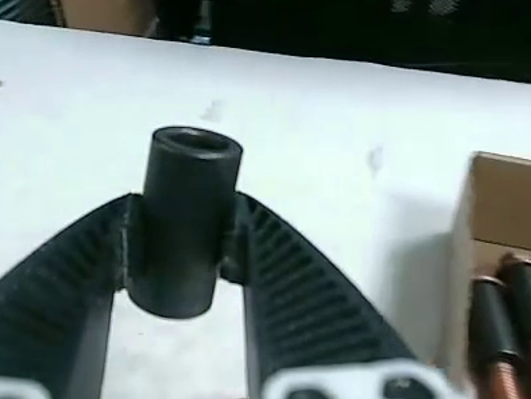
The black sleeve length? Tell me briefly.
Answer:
It measures roughly 0.041 m.
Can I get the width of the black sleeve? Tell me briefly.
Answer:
It's about 0.023 m across.
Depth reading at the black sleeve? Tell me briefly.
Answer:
That's 0.122 m.
